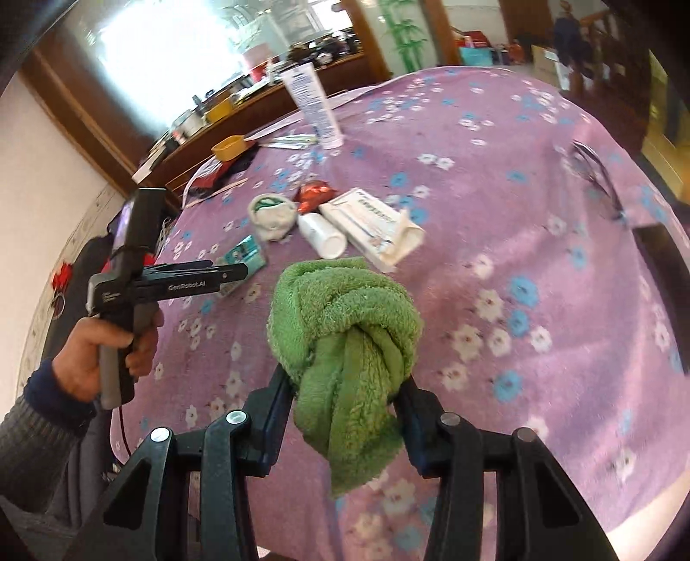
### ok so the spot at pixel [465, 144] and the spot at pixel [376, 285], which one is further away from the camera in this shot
The spot at pixel [465, 144].

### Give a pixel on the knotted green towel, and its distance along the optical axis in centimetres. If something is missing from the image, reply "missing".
[345, 319], 10.0 centimetres

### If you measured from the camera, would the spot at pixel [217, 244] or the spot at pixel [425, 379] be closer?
The spot at pixel [425, 379].

